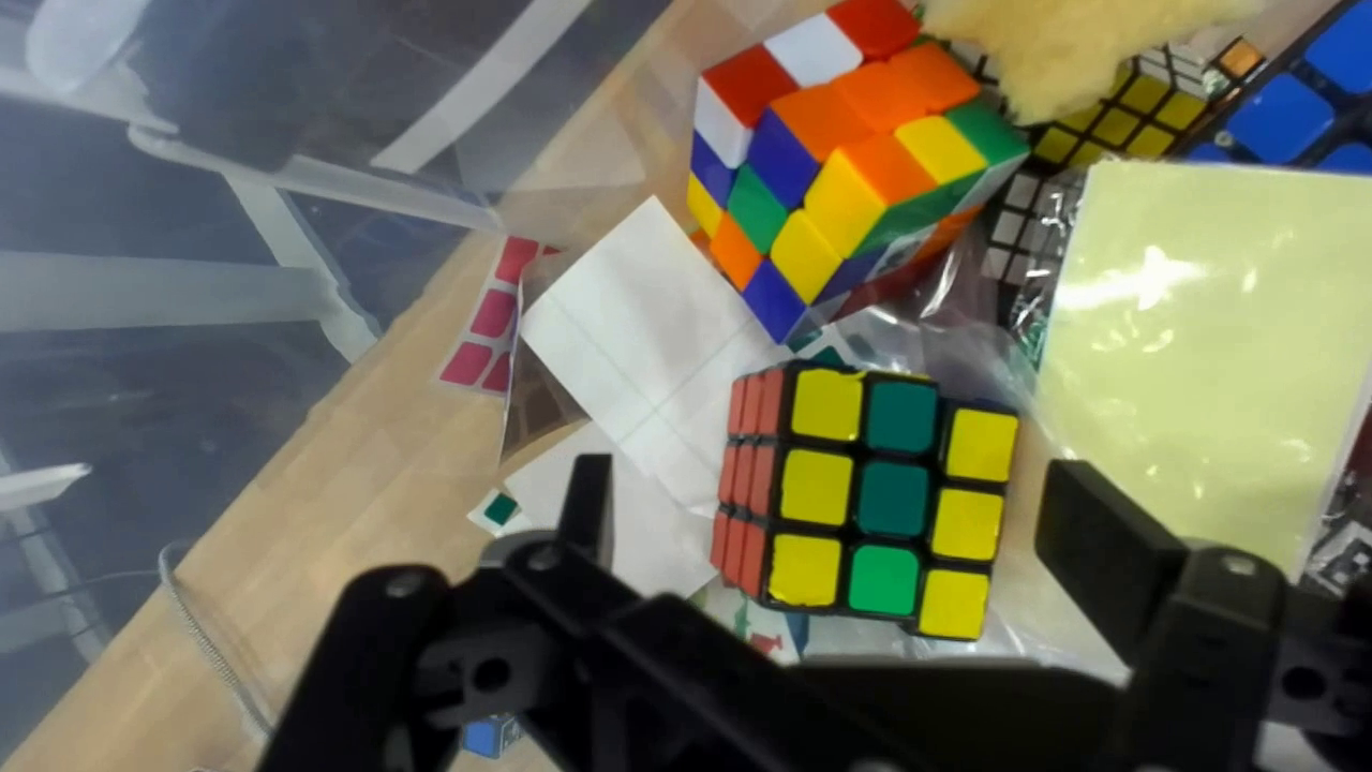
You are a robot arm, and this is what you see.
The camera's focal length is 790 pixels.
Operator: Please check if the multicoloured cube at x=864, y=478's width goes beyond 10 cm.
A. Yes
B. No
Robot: B
